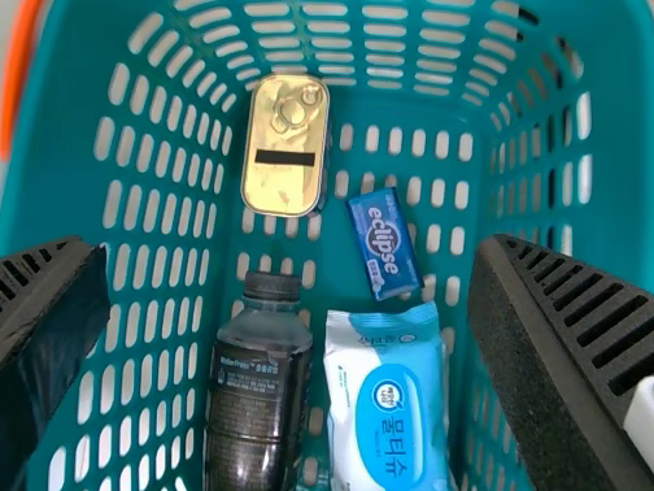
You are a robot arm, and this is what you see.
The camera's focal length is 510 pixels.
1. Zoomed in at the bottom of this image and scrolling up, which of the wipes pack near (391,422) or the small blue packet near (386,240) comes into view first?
The wipes pack
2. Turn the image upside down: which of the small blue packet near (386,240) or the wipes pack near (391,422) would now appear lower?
The small blue packet
